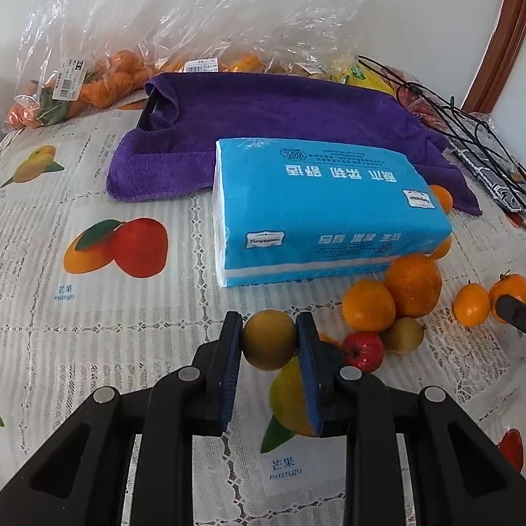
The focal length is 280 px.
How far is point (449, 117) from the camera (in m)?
0.37
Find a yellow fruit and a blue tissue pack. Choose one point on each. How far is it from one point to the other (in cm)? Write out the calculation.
Yellow fruit: at (286, 390), depth ≈ 14.0 cm
Blue tissue pack: at (299, 209), depth ≈ 14.3 cm
Offset in the image plane ≈ 9.8 cm
Depth offset = 14.3 − 14.0 = 0.3 cm
Distance = √(offset in the image plane² + depth offset²) = √(9.8² + 0.3²) = 9.8 cm
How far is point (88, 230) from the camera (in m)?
0.18
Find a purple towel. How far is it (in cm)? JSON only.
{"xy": [167, 159], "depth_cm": 18.8}
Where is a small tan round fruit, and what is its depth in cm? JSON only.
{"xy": [268, 335], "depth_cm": 10.6}
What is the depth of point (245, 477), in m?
0.10
